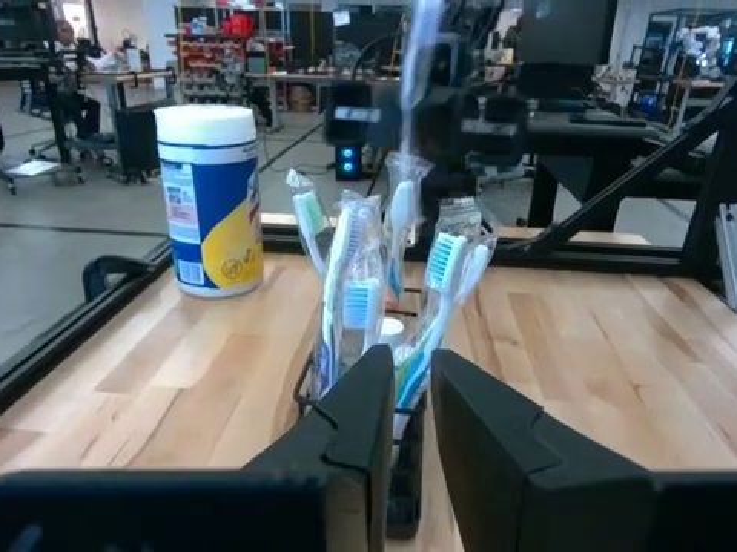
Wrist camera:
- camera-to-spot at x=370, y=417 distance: 7.2 centimeters
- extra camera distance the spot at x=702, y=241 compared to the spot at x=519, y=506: 64.3 centimeters
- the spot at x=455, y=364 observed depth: 9.5 centimeters
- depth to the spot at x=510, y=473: 6.3 centimeters
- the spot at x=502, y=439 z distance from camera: 6.6 centimeters
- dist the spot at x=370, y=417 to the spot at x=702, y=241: 79.3 centimeters
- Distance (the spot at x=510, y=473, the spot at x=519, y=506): 0.4 centimeters
